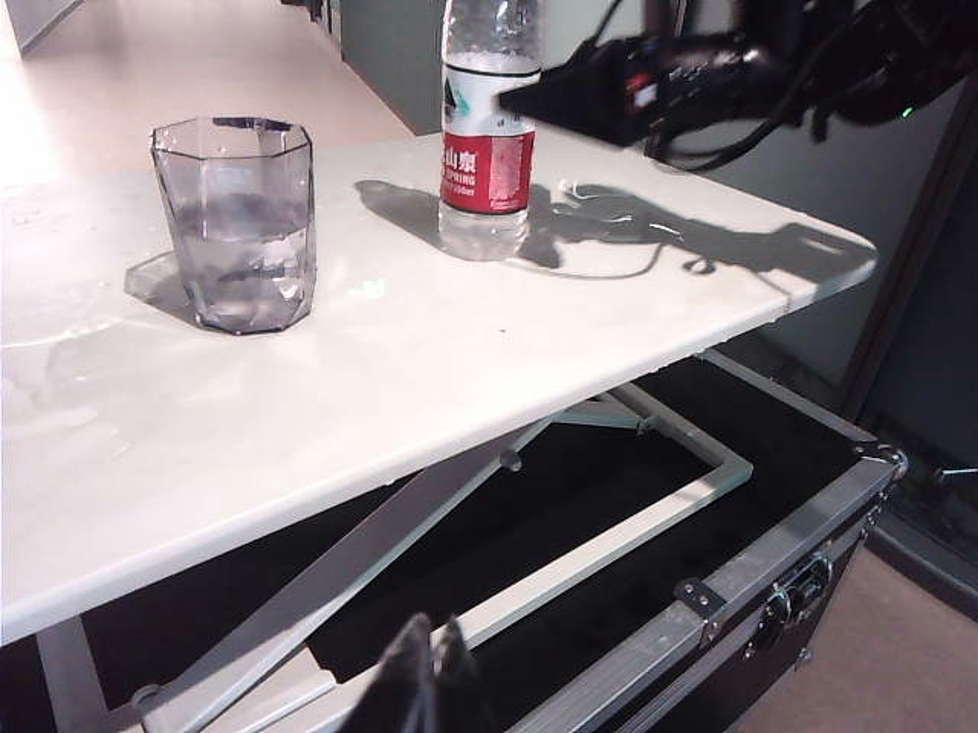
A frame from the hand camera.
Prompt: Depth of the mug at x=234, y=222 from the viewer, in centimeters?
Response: 35.9 cm

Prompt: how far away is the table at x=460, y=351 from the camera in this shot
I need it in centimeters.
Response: 40.3 cm

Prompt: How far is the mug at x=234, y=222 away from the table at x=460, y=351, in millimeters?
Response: 139 mm

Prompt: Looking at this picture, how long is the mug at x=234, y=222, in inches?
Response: 4.8 in

